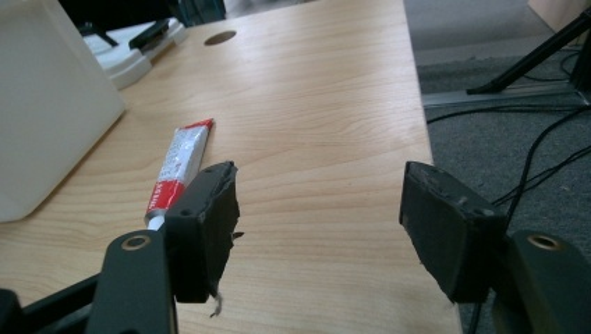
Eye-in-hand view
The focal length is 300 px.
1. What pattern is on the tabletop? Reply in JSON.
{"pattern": "wood grain"}
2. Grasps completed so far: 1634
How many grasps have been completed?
1634 grasps
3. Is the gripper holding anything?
No, there is nothing between its fingers.
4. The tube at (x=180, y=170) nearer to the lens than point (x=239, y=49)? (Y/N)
Y
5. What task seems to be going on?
Possibly picking up a small tube
